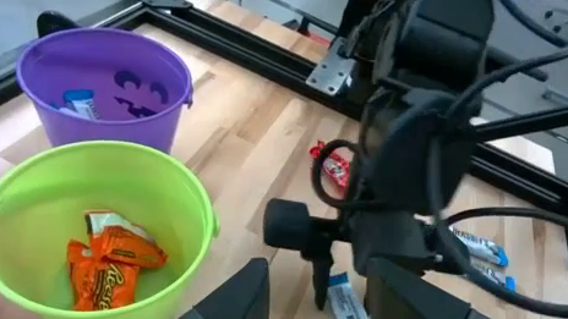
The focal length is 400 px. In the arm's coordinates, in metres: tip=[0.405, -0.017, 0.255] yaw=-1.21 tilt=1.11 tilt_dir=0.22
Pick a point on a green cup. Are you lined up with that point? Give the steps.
Green cup: pixel (102, 175)
Spot straight below the gripper: below the picture
Gap right in the picture ≈ -0.116 m
Gap up in the picture ≈ 0.176 m
Picture right, in the arm's axes = (cos(yaw), sin(yaw)) = (cos(-1.21), sin(-1.21)) = (0.353, -0.936)
Picture up, in the arm's axes = (-sin(yaw), cos(yaw)) = (0.936, 0.353)
Move = gap right * picture right + gap up * picture up = -0.116 * (0.353, -0.936) + 0.176 * (0.936, 0.353) = (0.124, 0.171) m
Target = tip + move = (0.405, -0.017) + (0.124, 0.171) = (0.529, 0.154) m
Length of the move = sqrt(0.124^2 + 0.171^2) = 0.211 m
Lined up (within 0.02 m)? 0.211 >= 0.02, so no
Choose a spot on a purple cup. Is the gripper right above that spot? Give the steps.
Purple cup: pixel (110, 61)
Spot straight below the gripper: below the picture
Gap right in the picture ≈ -0.156 m
Gap up in the picture ≈ 0.339 m
Picture right, in the arm's axes = (cos(yaw), sin(yaw)) = (cos(-1.21), sin(-1.21)) = (0.353, -0.936)
Picture up, in the arm's axes = (-sin(yaw), cos(yaw)) = (0.936, 0.353)
Move = gap right * picture right + gap up * picture up = -0.156 * (0.353, -0.936) + 0.339 * (0.936, 0.353) = (0.262, 0.266) m
Target = tip + move = (0.405, -0.017) + (0.262, 0.266) = (0.667, 0.249) m
Length of the move = sqrt(0.262^2 + 0.266^2) = 0.373 m
Lined up (within 0.02 m)? 0.373 >= 0.02, so no
